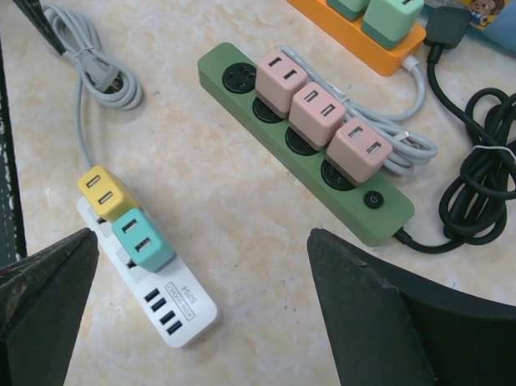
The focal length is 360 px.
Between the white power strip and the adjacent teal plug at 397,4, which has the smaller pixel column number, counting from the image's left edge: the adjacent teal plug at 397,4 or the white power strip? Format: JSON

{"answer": "the white power strip"}

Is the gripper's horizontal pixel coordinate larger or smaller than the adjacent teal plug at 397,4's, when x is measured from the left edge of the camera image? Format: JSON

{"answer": "smaller"}

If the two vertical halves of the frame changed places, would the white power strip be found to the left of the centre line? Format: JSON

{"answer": "no"}

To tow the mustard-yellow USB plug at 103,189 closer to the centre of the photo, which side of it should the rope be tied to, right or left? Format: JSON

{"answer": "right"}

